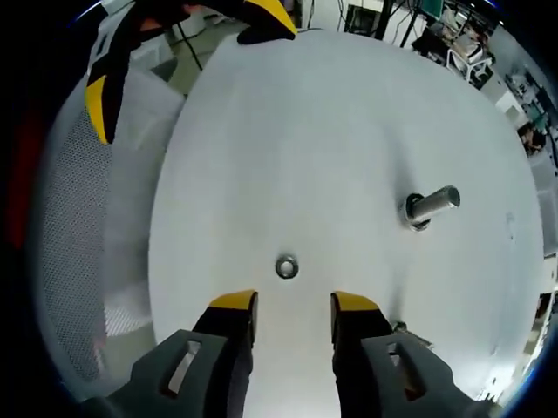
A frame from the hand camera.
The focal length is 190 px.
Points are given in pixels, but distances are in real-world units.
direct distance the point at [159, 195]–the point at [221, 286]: 5.0 in
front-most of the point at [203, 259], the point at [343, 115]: The point at [203, 259]
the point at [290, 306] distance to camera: 5.8 in
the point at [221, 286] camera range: 6.0 in
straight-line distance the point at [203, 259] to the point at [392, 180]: 8.2 in
